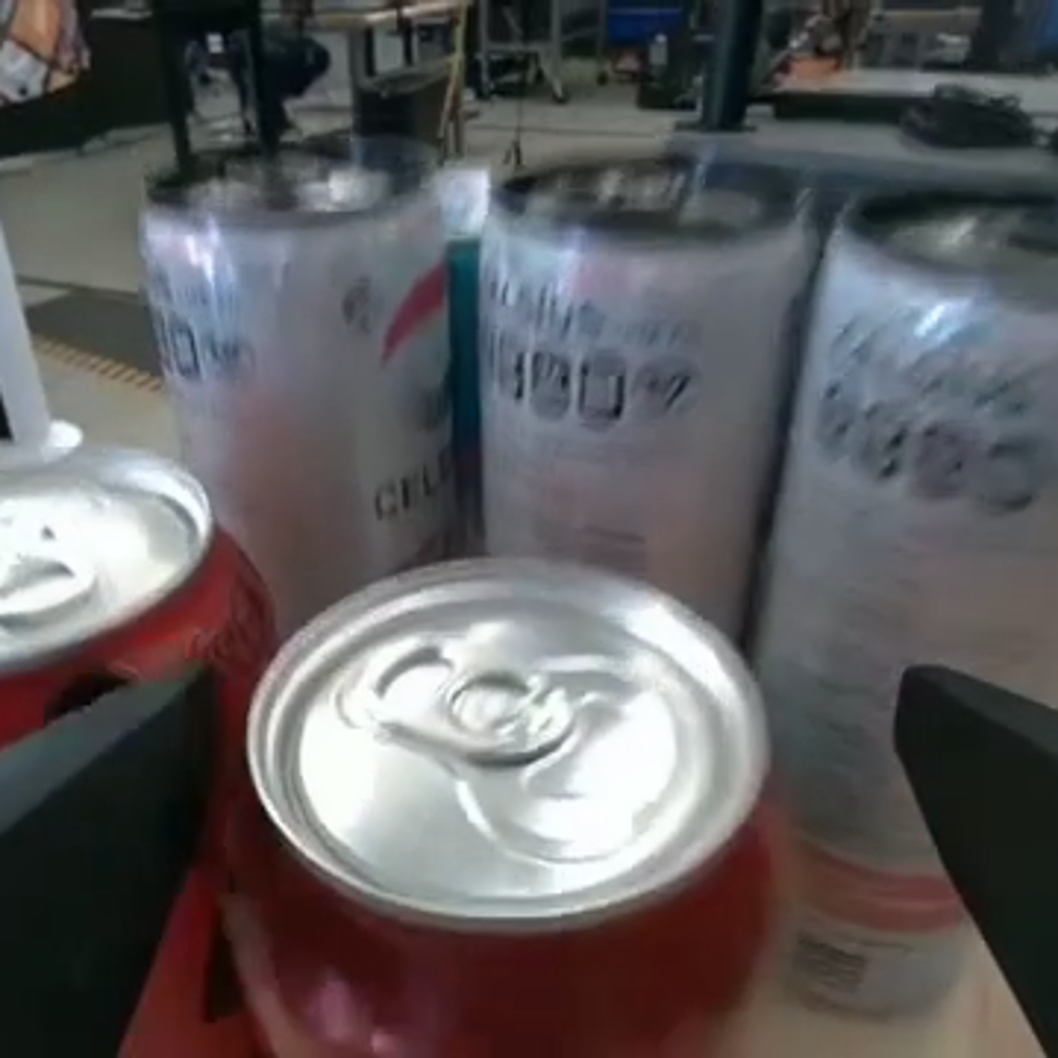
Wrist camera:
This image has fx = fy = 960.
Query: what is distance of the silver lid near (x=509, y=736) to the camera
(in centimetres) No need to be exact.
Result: Roughly 10 cm.
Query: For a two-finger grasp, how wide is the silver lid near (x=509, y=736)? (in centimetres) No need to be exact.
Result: Roughly 5 cm.
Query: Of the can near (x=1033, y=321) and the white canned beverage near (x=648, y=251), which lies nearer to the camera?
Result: The can.
